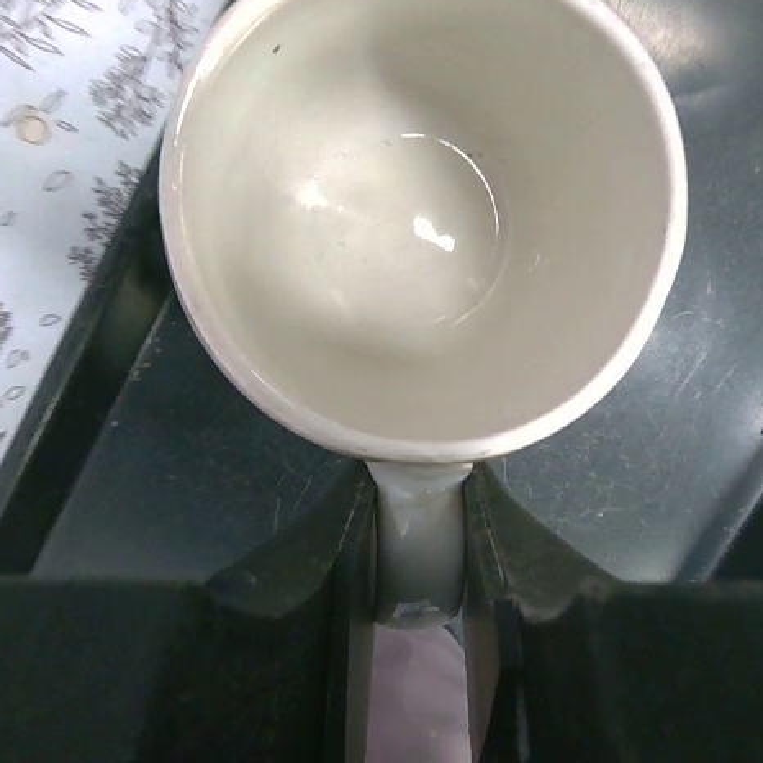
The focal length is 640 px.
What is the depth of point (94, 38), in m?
0.172
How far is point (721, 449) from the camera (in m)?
0.224
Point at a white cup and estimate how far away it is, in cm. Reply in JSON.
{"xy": [423, 174], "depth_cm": 14.2}
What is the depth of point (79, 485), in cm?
19.5
